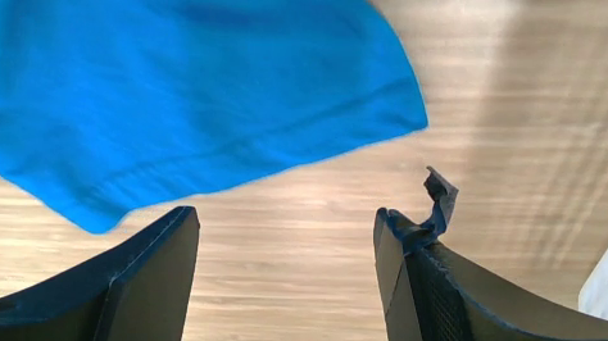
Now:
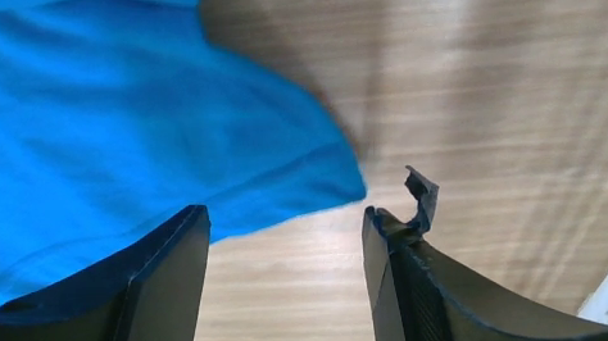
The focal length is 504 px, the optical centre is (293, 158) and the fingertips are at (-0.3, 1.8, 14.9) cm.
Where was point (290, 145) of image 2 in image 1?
[368, 79]
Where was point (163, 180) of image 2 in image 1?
[254, 103]
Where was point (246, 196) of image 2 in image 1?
[323, 124]
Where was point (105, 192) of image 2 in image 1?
[202, 113]
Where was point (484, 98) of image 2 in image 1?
[531, 49]
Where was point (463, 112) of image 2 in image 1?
[513, 61]
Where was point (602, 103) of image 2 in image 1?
out of view
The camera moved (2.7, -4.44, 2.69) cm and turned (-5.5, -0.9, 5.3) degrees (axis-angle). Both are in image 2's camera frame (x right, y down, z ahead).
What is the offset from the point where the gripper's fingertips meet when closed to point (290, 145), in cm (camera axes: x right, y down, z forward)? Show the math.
Same point in image 1: (368, 79)
Lens distortion: small
Without the rotation = (368, 79) rotated by (5.5, 0.9, -5.3) degrees = (368, 21)
Parallax in y = 21 - 145 = -124 px
Pixels from centre = 21 - 158 = -137 px
Depth = (focal length * move down - pixels from centre * move ahead) / parallax = (504 * (-4.44) - (-137) * 2.69) / (-124) = (-2237.76 - (-368.53)) / (-124) = -1869.23 / (-124) = 15.1 cm
Right of the camera = (x - centre x) * depth / focal length = (290 - 293) * 15.1 / 504 = -0.1 cm
Down from the camera = (y - centre y) * depth / focal length = (145 - 158) * 15.1 / 504 = -0.4 cm
From the fingertips = (right, down, depth) - fingertips = (-0.1, -0.4, 15.1) - (-0.3, 1.8, 14.9) = (0.2, -2.2, 0.2) cm
Would closing now pinch that exact spot? no
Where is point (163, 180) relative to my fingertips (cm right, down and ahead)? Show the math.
Same point in image 1: (254, 103)
Lens distortion: small
Without the rotation = (254, 103) rotated by (5.5, 0.9, -5.3) degrees = (254, 57)
Parallax in y = 57 - 180 = -123 px
Pixels from centre = 57 - 158 = -101 px
Depth = (focal length * move down - pixels from centre * move ahead) / parallax = (504 * (-4.44) - (-101) * 2.69) / (-123) = (-2237.76 - (-271.69)) / (-123) = -1966.07 / (-123) = 16.0 cm
Right of the camera = (x - centre x) * depth / focal length = (163 - 293) * 16.0 / 504 = -4.1 cm
Down from the camera = (y - centre y) * depth / focal length = (180 - 158) * 16.0 / 504 = 0.7 cm
From the fingertips = (right, down, depth) - fingertips = (-4.1, 0.7, 16.0) - (-0.3, 1.8, 14.9) = (-3.8, -1.1, 1.1) cm
Would closing now pinch that exact spot? no
